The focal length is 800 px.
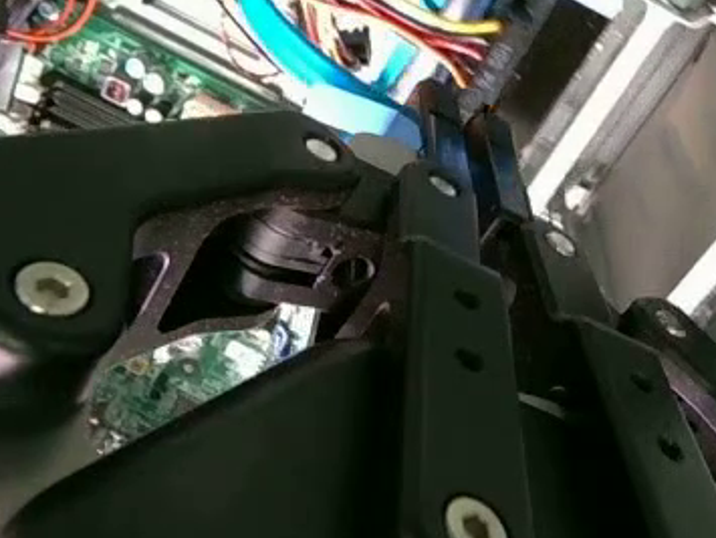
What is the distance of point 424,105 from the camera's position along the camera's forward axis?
0.494 feet

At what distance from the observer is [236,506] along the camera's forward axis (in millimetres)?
68

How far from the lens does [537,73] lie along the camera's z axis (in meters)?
0.175

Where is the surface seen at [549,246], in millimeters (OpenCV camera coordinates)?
(31, -4, 127)

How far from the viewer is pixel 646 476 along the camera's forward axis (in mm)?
81

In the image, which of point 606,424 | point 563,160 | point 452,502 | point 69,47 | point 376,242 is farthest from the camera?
point 69,47

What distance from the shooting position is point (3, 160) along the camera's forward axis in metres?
0.082

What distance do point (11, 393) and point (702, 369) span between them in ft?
0.292

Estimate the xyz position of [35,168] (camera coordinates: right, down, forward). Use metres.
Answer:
(-0.033, -0.011, 0.083)

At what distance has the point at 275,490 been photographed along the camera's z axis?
0.234ft

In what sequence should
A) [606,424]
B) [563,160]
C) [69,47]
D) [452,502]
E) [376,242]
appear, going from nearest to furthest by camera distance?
[452,502], [606,424], [376,242], [563,160], [69,47]

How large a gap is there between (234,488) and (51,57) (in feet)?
1.046

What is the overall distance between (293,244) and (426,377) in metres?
0.038

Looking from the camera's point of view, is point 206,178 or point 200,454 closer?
point 200,454

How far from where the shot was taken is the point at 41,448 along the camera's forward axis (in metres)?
0.074

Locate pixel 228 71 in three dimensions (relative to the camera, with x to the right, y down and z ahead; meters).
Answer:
(-0.055, -0.085, 0.340)

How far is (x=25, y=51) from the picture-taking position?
0.336 metres

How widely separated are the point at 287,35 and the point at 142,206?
0.267 feet

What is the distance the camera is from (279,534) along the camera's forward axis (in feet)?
0.222

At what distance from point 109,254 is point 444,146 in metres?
0.076

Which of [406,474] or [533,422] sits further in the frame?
[533,422]
